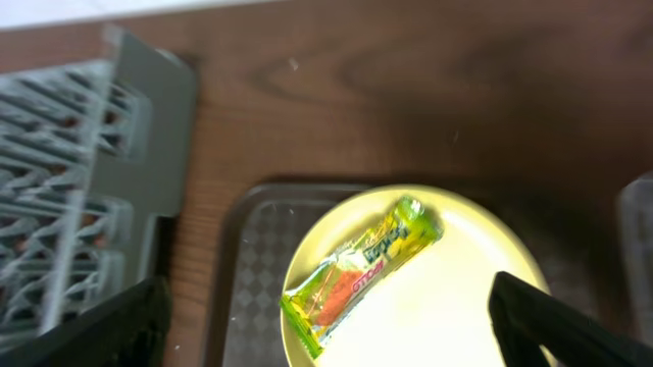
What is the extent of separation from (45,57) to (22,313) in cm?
32.2

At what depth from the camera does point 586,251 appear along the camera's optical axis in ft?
0.777

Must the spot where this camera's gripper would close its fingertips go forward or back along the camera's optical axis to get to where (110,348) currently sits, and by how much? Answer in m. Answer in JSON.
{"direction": "back", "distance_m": 0.024}

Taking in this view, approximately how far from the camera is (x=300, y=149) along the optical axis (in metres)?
0.313

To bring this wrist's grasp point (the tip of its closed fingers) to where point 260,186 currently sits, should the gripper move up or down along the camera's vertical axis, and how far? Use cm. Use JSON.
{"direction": "up", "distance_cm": 3.1}

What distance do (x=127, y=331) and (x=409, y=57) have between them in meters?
0.308

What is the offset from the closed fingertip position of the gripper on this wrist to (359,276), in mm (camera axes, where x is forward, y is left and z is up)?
(162, -28, -39)

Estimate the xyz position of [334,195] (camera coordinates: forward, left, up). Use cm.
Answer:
(28.8, -0.9, -1.1)

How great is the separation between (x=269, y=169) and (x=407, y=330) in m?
0.181

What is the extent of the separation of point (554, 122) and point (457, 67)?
0.092 metres

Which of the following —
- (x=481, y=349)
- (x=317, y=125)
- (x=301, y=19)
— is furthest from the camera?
(x=301, y=19)

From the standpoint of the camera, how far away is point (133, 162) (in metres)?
0.275

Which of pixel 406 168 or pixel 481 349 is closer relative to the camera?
pixel 481 349

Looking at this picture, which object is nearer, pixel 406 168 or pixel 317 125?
pixel 406 168

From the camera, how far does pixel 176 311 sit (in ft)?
0.978

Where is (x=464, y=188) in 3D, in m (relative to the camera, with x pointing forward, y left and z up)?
(0.269, -0.115, -0.005)

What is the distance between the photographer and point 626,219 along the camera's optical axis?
0.234m

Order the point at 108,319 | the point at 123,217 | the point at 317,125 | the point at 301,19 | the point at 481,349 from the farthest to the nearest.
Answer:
the point at 301,19 → the point at 317,125 → the point at 123,217 → the point at 481,349 → the point at 108,319

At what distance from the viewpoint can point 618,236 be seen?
0.235 meters

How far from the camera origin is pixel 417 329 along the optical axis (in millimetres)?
243

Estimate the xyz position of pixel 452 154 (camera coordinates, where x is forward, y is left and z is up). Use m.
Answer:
(0.279, -0.109, 0.023)

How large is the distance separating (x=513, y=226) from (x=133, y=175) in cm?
30.8

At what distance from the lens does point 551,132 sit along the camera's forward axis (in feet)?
0.871

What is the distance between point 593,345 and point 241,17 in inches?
15.96

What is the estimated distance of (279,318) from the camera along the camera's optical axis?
10.83 inches

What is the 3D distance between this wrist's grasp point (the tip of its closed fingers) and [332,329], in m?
0.175

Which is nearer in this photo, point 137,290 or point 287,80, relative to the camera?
point 137,290
